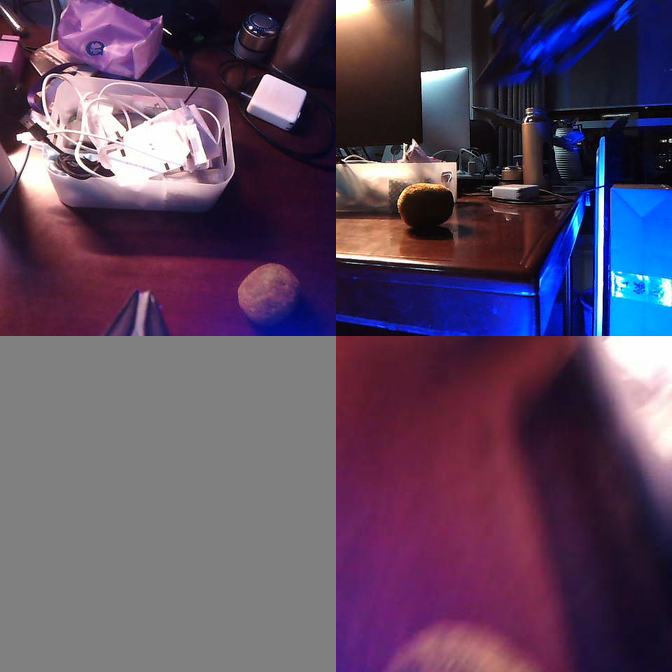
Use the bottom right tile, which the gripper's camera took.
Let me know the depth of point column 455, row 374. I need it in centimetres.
approx. 43.7 cm
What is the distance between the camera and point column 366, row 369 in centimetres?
approx. 45.3 cm
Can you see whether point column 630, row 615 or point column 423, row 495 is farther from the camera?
point column 423, row 495
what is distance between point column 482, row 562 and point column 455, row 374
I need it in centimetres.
approx. 15.7 cm
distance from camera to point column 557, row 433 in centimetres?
approx. 39.1 cm
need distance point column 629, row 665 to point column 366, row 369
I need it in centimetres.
approx. 28.1 cm
